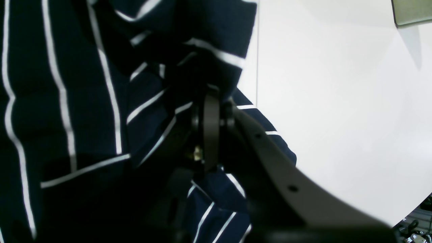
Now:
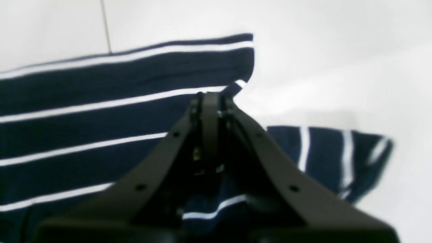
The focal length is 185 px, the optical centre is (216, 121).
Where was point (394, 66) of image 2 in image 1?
[361, 31]
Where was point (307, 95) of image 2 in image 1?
[335, 30]
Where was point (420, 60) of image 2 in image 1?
[368, 32]
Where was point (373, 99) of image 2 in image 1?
[355, 44]
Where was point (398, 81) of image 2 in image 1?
[362, 39]
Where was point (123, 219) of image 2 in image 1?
on the gripper
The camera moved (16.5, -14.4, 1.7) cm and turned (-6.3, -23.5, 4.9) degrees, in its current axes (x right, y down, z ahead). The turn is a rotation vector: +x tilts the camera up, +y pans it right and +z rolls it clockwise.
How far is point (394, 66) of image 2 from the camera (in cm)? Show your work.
Match in image 1: (361, 31)
Lens distortion: small
Corrected for the turn = (361, 31) rotated by (6.3, 23.5, -4.9) degrees = (570, -98)
Shift in x = 570 - 394 = 176 px
Pixels from centre = 570 - 216 = 354 px
Depth = (focal length × move right - pixels from centre × move ahead) / shift = (185 × 16.5 - 354 × 1.7) / 176 = (3052.5 - 601.8) / 176 = 2450.7 / 176 = 13.9 cm
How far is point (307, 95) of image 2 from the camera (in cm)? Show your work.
Match in image 1: (335, 30)
Lens distortion: small
Corrected for the turn = (335, 30) rotated by (6.3, 23.5, -4.9) degrees = (498, -77)
Shift in x = 498 - 307 = 191 px
Pixels from centre = 498 - 216 = 282 px
Depth = (focal length × move right - pixels from centre × move ahead) / shift = (185 × 16.5 - 282 × 1.7) / 191 = (3052.5 - 479.4) / 191 = 2573.1 / 191 = 13.5 cm
